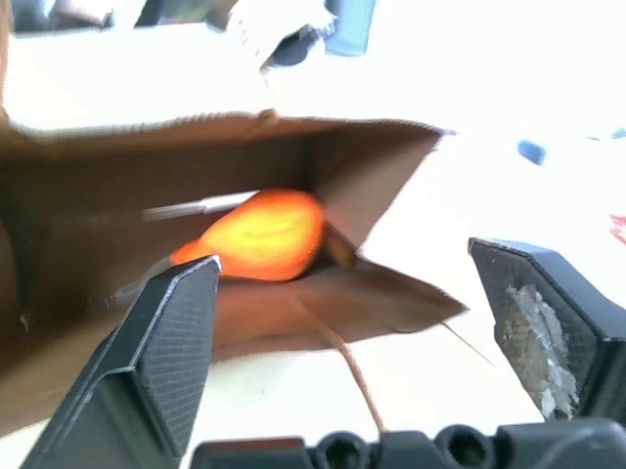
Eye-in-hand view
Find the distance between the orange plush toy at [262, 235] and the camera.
Around 203 mm
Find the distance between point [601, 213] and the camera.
Around 361 mm
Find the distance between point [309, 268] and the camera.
Around 219 mm
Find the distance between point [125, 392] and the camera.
Around 61 mm
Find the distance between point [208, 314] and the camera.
Around 94 mm
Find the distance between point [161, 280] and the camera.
Around 80 mm
